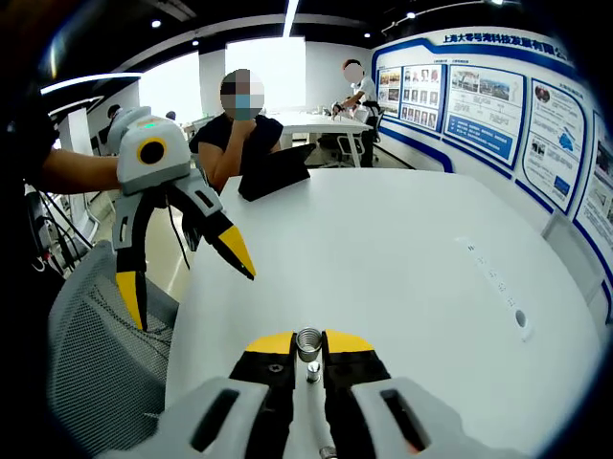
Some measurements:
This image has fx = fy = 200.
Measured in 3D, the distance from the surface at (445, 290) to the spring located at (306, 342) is 0.289 metres.
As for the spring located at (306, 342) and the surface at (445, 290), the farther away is the surface at (445, 290).
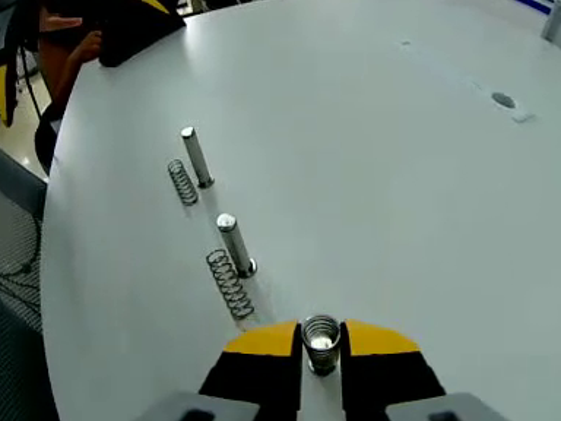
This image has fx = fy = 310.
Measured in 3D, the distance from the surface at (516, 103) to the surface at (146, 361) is 0.519 metres.
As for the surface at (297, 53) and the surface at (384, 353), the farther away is the surface at (297, 53).
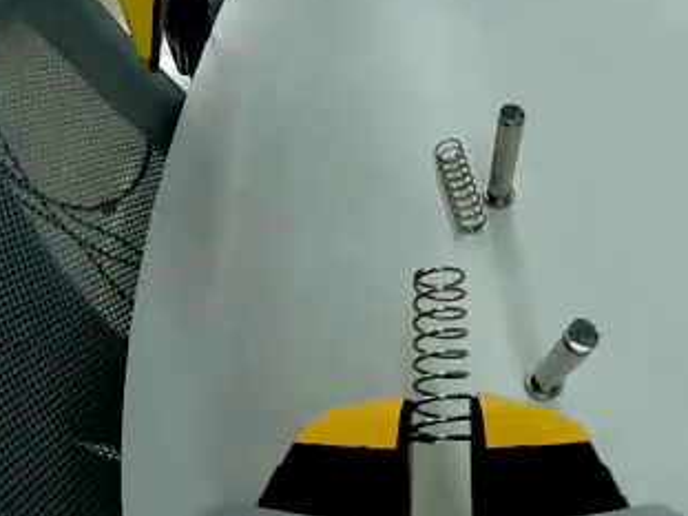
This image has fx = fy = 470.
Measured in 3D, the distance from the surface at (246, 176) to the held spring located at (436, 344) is 0.141 metres.
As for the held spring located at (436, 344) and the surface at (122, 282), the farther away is the surface at (122, 282).
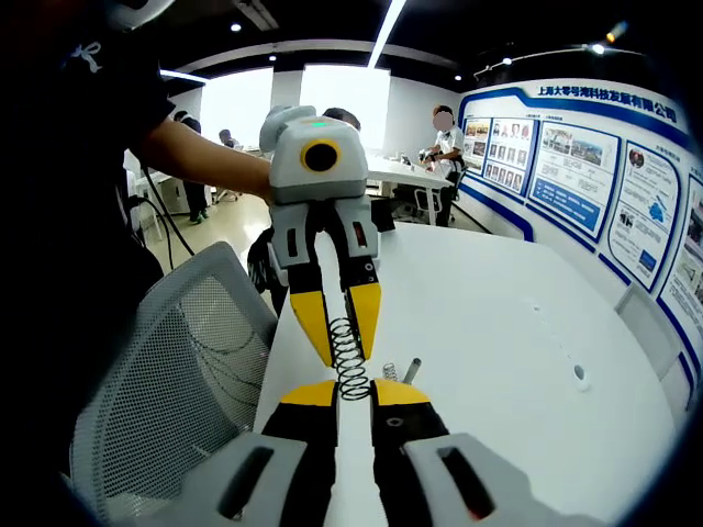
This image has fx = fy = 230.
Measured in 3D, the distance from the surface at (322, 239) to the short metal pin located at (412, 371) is 0.469 metres.
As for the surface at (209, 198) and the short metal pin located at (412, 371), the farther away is the surface at (209, 198).
